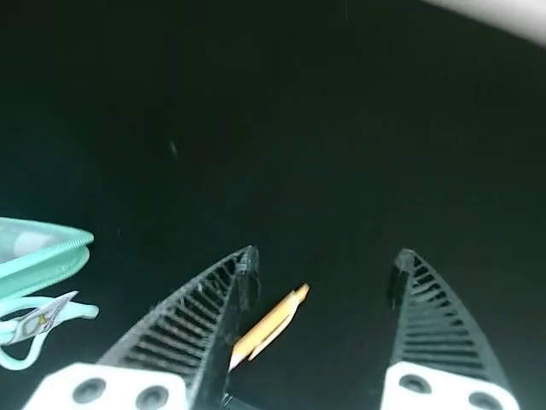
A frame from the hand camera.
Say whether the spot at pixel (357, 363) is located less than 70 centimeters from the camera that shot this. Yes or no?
yes
